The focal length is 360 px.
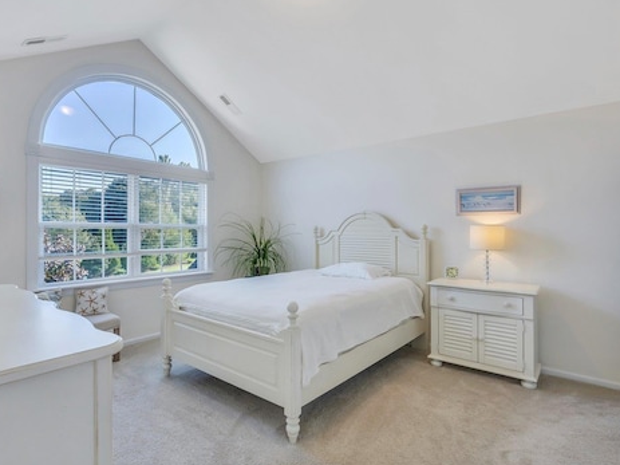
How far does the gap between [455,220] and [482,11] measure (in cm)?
185

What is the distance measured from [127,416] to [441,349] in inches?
103

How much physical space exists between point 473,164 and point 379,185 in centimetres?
104

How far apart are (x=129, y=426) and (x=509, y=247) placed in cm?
343

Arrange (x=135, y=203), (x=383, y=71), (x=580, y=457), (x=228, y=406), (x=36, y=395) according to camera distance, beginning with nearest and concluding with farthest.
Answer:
(x=36, y=395) < (x=580, y=457) < (x=228, y=406) < (x=383, y=71) < (x=135, y=203)

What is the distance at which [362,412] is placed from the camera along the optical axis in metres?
2.53

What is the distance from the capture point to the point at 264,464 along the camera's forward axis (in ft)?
6.46

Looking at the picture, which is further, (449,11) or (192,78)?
(192,78)

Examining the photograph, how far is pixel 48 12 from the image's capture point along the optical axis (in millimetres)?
2386

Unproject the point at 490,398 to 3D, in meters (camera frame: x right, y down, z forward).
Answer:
(1.36, 1.25, 2.74)

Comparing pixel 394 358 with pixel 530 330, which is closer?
pixel 530 330

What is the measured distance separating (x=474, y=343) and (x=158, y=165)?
12.6 ft

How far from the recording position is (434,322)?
3.38 meters

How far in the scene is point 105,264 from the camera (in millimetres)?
3893

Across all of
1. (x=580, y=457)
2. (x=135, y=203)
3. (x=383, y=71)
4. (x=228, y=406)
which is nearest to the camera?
(x=580, y=457)

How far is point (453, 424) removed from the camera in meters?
2.38

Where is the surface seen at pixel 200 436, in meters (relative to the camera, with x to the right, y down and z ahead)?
(-0.68, 1.26, 2.21)

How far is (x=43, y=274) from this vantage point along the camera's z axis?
3.45m

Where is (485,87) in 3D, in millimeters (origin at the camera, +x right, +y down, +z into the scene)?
(1552, -1283, 3209)

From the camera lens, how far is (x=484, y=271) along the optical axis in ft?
11.6

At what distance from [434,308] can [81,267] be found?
3.58 metres

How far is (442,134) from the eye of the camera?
3.81 metres

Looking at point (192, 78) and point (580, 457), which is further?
point (192, 78)
